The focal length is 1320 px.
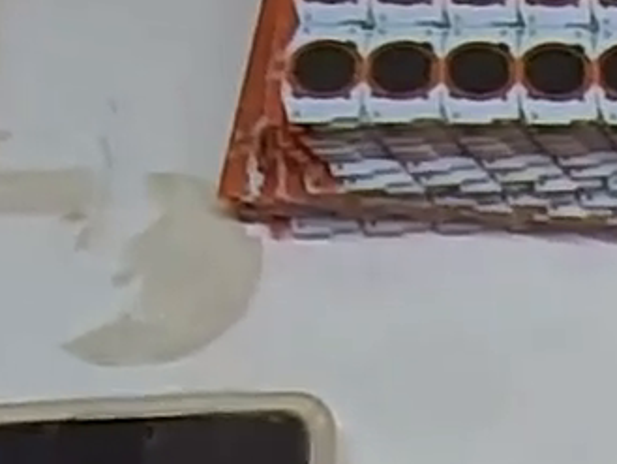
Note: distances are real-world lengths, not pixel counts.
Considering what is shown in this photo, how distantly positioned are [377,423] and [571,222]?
0.07m

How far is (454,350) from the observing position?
318 millimetres

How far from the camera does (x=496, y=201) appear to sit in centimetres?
32.4

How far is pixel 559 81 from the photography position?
12.07 inches

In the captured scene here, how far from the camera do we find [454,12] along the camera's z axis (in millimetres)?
322

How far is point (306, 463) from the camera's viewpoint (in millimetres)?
298

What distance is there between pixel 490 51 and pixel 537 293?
61 millimetres

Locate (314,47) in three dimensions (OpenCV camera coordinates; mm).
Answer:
(1, -44, 319)

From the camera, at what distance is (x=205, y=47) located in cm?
37.5

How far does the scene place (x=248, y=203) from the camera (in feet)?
1.11

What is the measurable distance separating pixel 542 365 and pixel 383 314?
4.1 centimetres

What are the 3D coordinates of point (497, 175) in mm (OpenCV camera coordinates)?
(46, -13, 319)

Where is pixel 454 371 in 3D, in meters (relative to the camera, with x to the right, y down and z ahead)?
(0.035, 0.033, 0.315)

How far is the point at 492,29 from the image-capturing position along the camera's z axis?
31.8 cm

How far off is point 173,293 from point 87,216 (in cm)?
3.3

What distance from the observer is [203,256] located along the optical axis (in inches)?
13.45
